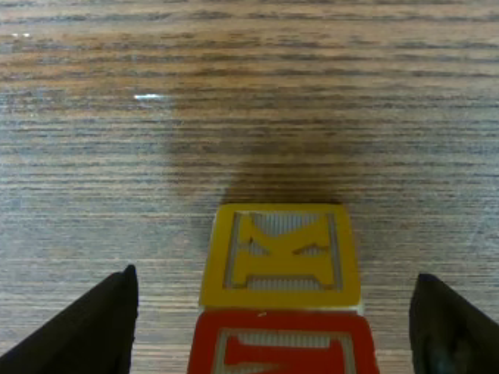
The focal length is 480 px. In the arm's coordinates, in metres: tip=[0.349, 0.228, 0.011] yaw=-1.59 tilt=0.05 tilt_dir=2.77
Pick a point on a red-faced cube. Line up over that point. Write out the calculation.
Red-faced cube: pixel (259, 349)
Spot straight below the gripper: (275, 225)
Gap right in the picture ~ -0.002 m
Gap up in the picture ~ 0.005 m (measured parallel to the ground, though from here the point appears below the landing spot)
Picture right, in the arm's axes = (cos(yaw), sin(yaw)) = (cos(-1.59), sin(-1.59)) = (-0.019, -1.000)
Picture up, in the arm's axes = (-sin(yaw), cos(yaw)) = (1.000, -0.019)
Move = gap right * picture right + gap up * picture up = -0.002 * (-0.019, -1.000) + 0.005 * (1.000, -0.019) = (0.005, 0.002) m
Target = tip + move = (0.349, 0.228) + (0.005, 0.002) = (0.354, 0.230) m
Distance to move = sqrt(0.005**2 + 0.002**2) = 0.005 m
Already lined up (within 0.02 m)? 0.005 < 0.02, so yes
